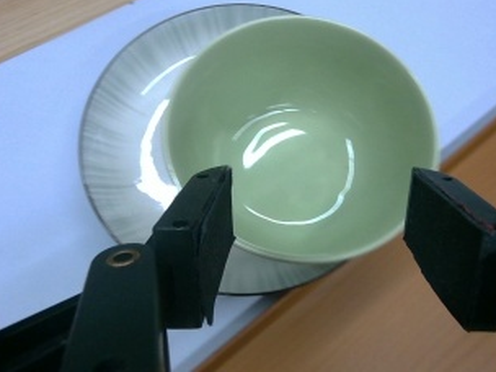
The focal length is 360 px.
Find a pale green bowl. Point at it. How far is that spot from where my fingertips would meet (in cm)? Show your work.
Where the fingertips would meet: at (315, 200), depth: about 11.4 cm
Pale green bowl: at (299, 106), depth: about 23.3 cm
Ahead = object depth - fingertip depth = 23.3 - 11.4 = 11.9 cm
Right of the fingertips: about -0.1 cm
Down from the fingertips: about -5.3 cm
Total distance = sqrt(ahead^2 + right^2 + down^2) = sqrt(11.9^2 + (-0.1)^2 + (-5.3)^2) = 13.0 cm
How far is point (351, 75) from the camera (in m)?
0.210
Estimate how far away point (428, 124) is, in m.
0.185
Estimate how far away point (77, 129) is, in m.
0.223
